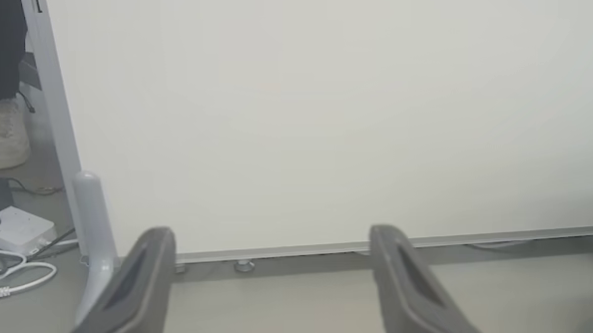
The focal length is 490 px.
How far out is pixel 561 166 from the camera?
838 millimetres

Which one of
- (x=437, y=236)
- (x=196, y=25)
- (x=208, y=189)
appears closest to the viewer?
(x=196, y=25)

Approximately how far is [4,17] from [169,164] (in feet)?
2.422

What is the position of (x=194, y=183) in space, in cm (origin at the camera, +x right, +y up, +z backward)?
(-15.7, -2.7, -74.8)

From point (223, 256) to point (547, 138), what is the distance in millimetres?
565

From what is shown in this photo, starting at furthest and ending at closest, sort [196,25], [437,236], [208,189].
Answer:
[437,236] > [208,189] > [196,25]

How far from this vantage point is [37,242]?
94.4 cm

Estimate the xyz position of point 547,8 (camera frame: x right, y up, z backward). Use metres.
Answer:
(0.351, 0.221, -0.696)

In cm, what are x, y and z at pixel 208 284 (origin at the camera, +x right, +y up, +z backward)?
(-15.5, -20.7, -85.0)

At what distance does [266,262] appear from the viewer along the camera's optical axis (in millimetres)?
906

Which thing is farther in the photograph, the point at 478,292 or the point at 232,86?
the point at 478,292

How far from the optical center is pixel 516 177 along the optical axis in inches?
32.96

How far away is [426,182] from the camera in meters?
0.814

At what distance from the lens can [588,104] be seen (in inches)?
30.93

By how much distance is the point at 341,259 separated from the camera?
0.912m

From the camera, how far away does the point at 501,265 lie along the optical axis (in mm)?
903

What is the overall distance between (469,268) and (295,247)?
323 mm

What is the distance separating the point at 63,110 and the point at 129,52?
0.126 m

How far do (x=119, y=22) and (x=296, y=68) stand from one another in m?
0.238

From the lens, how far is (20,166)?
1277mm

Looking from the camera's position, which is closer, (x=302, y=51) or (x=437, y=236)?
(x=302, y=51)

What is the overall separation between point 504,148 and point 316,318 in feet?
1.337
